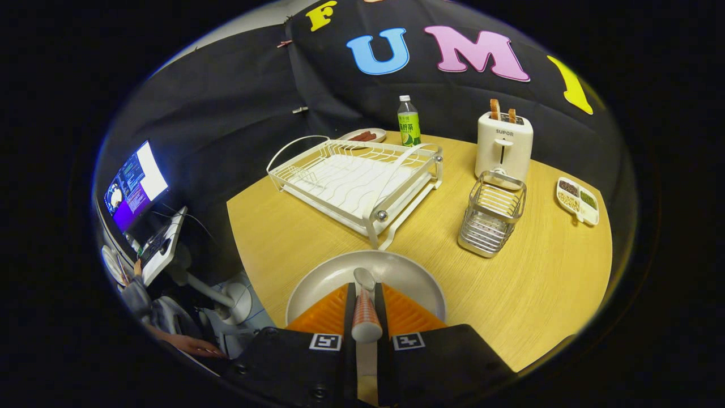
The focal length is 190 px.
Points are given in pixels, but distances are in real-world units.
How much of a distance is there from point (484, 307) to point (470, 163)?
41.6 cm

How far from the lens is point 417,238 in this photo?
28.8 centimetres

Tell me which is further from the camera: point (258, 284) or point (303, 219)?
point (303, 219)

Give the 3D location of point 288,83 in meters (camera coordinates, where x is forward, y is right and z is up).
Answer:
(0.761, -0.476, 0.877)

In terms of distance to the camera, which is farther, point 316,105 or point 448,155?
point 316,105

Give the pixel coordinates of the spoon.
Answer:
[364,308]

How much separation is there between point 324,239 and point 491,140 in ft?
1.272

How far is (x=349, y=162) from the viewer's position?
52.9cm

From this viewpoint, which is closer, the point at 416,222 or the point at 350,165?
the point at 416,222

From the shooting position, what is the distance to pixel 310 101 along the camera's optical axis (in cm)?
88.8

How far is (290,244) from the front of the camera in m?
0.326

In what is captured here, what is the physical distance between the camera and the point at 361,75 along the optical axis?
64.2 cm

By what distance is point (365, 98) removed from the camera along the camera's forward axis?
0.745m

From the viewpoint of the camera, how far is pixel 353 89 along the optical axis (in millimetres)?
733

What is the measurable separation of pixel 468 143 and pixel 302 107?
953mm

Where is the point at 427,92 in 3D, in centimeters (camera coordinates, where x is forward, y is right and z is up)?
(54.9, 23.3, 53.3)

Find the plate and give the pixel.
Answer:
(413, 274)

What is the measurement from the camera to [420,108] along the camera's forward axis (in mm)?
628

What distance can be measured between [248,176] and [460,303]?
1145 millimetres
